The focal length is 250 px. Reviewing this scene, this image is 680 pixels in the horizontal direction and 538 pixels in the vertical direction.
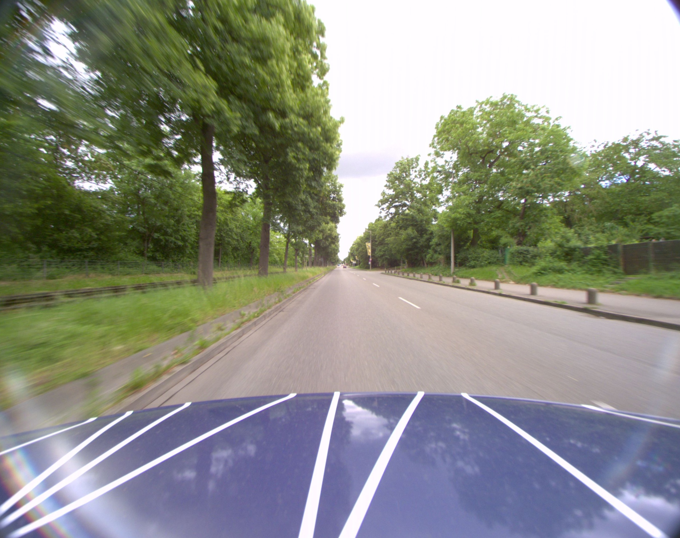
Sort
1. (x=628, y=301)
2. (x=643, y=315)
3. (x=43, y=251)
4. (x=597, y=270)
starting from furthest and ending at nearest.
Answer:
(x=43, y=251) → (x=597, y=270) → (x=628, y=301) → (x=643, y=315)

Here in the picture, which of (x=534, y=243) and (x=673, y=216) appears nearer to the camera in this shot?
(x=673, y=216)

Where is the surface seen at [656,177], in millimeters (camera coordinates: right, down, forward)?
(39625, -11362, 31429)

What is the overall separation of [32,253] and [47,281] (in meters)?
2.01

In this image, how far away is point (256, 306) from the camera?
8.14 m

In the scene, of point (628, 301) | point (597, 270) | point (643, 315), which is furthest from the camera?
point (597, 270)

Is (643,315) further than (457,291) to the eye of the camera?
No

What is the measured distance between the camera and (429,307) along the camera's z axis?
375 inches

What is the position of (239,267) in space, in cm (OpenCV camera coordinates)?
(-1905, -33, 4681)

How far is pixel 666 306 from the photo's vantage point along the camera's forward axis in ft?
27.8

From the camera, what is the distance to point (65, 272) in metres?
16.7

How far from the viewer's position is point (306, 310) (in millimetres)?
9418

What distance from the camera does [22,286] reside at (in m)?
13.3

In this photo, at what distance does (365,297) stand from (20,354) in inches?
430

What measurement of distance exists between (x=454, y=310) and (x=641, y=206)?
47.6 metres

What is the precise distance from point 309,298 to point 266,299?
10.7 feet

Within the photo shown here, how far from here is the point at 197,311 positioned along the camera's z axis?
589 centimetres

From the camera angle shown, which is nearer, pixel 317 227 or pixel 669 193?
pixel 317 227

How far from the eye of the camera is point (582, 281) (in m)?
12.8

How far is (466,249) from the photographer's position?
30.1m

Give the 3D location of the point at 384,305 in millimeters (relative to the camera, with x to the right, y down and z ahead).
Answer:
(1838, 1489, 10288)

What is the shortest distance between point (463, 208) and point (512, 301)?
47.8 feet

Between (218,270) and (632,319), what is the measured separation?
40.0 meters
